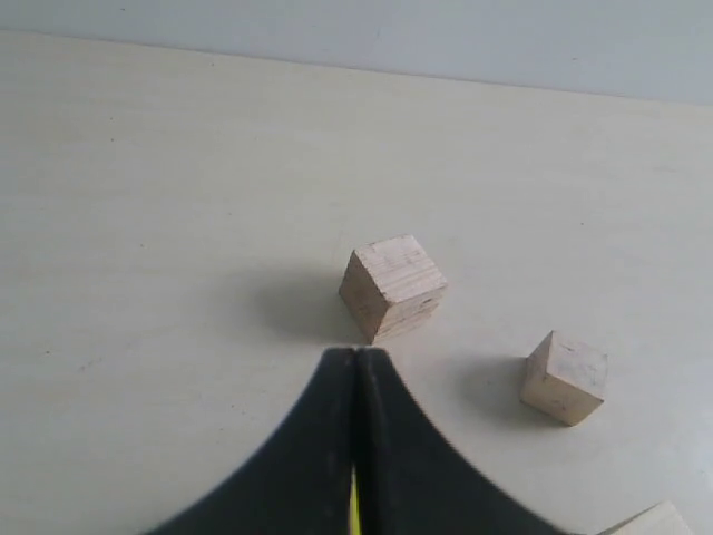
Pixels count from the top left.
- A bar sliding in from the left side of the image would reach which one last, the large pale wood cube seen at (662,518) or the small tan cube seen at (392,289)?
A) the small tan cube
B) the large pale wood cube
- B) the large pale wood cube
- To keep the large pale wood cube seen at (662,518) in view, which half of the photo should you cover, the left or right?
A) right
B) left
- B) left
